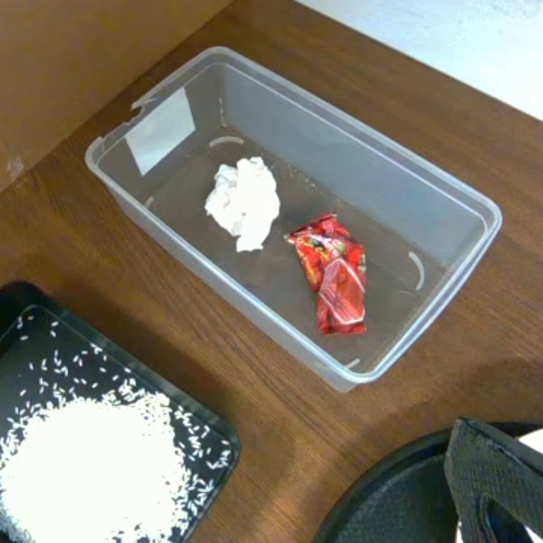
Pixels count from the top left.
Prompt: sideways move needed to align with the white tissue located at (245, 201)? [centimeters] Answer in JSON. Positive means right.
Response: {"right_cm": 2.8}

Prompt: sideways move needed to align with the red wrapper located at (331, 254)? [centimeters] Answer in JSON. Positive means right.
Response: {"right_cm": 10.5}

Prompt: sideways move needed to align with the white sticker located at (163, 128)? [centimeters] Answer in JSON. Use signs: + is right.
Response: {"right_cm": -5.4}

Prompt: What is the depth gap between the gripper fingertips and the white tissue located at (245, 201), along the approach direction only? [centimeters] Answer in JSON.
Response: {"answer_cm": 38.4}

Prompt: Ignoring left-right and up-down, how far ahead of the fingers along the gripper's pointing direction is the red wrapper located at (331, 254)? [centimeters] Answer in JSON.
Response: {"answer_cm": 34.0}

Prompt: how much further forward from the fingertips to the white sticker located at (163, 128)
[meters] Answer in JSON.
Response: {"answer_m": 0.441}

